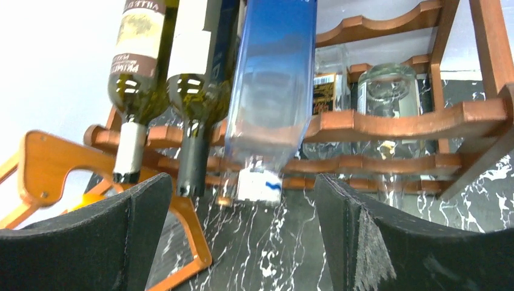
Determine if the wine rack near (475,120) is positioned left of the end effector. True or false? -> False
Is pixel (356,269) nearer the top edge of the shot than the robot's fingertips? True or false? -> False
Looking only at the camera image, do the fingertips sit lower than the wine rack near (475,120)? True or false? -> True
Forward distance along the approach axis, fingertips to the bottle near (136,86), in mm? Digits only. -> 165
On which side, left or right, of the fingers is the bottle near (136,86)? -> left
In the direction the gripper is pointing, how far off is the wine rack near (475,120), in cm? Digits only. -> 3.9
